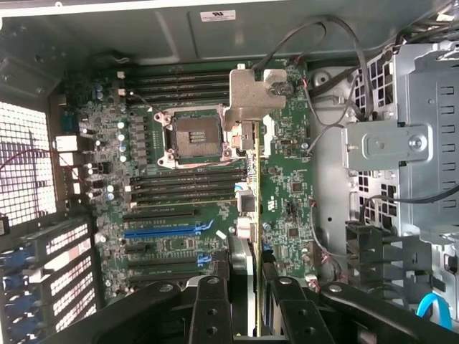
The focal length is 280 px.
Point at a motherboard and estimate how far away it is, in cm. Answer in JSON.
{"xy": [176, 184], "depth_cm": 35.6}
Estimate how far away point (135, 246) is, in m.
0.358
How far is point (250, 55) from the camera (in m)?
0.340
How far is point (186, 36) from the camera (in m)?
0.281
